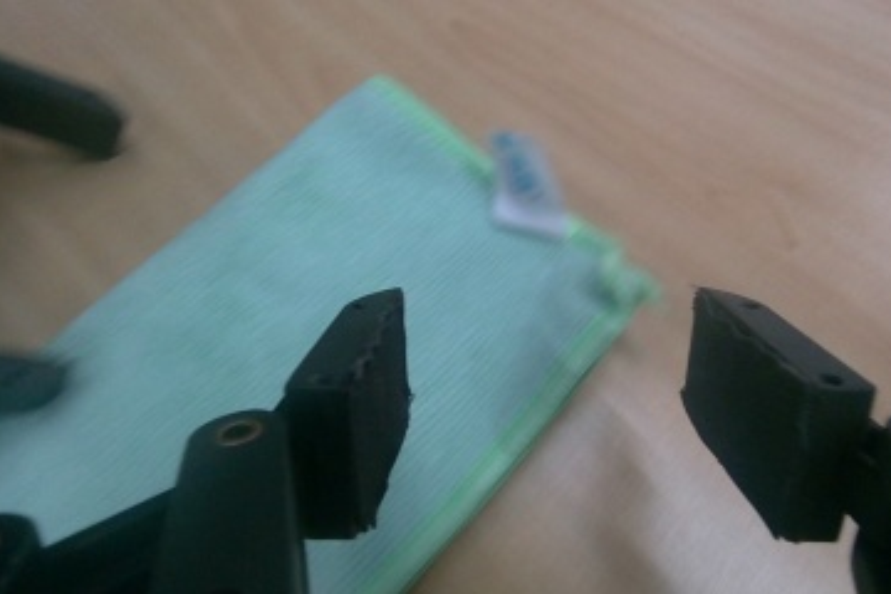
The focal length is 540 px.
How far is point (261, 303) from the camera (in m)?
0.164
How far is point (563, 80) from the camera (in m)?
0.202
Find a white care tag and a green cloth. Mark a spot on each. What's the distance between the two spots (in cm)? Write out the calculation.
White care tag: at (530, 204), depth ≈ 17.7 cm
Green cloth: at (355, 219), depth ≈ 17.7 cm
Offset across the image ≈ 5.8 cm
Depth offset = 17.7 - 17.7 = 0.0 cm
Distance = sqrt(offset across the image^2 + depth offset^2) = sqrt(5.8^2 + 0.0^2) = 5.8 cm
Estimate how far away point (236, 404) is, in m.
0.149
